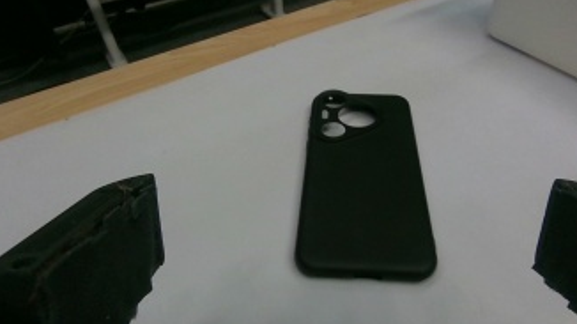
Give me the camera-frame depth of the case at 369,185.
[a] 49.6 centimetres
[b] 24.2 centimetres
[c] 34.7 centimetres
b

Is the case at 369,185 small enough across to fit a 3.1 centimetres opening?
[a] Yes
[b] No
b

